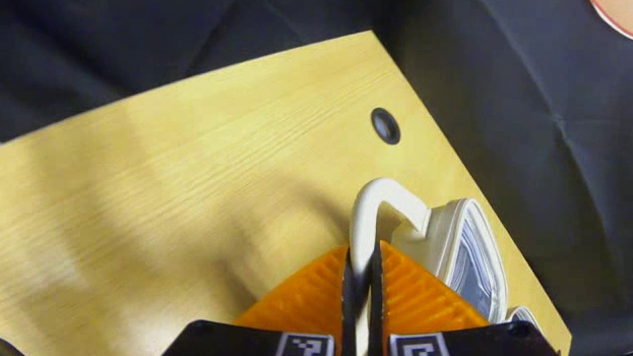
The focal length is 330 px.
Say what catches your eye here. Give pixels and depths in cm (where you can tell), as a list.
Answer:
- wooden table (149, 178): 18.9 cm
- small cream suitcase (469, 244)

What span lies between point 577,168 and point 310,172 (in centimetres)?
43.6

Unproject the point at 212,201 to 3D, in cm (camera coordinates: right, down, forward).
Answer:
(-7.0, 2.0, 21.3)

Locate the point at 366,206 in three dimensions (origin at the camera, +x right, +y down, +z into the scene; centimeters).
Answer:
(2.3, 1.6, 15.4)

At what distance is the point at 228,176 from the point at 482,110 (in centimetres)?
40.0

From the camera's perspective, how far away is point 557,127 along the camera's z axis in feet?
1.283

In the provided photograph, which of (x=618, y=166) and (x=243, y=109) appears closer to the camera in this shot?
(x=243, y=109)

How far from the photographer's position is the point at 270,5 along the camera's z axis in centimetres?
52.8

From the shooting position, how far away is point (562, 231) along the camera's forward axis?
1.560 ft

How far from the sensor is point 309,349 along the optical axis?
0.071m

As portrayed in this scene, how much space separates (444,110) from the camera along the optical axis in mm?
479

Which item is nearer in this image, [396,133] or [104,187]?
[104,187]

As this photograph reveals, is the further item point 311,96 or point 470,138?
point 470,138

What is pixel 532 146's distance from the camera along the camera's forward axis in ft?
1.408

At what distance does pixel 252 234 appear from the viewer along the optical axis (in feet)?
0.730

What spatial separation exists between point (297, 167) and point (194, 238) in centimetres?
11.5

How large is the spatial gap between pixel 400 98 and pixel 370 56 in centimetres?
8.5

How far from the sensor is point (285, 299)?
10.5 centimetres
